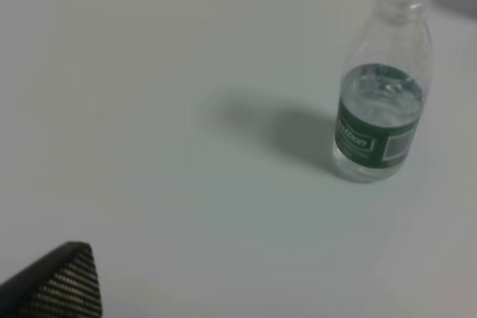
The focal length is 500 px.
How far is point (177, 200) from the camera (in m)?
0.41
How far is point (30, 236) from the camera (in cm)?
39.9
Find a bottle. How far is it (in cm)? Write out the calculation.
Position in the image: (386, 75)
Edges: (346, 64), (428, 87)
Apparent size = sqrt((428 - 346)^2 + (87 - 64)^2) = 85 px
Physical size: about 5.7 cm
Distance from the camera = focal length * physical size / apparent size = 500 * 5.7 / 85 = 33.5 cm
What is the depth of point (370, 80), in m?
0.34
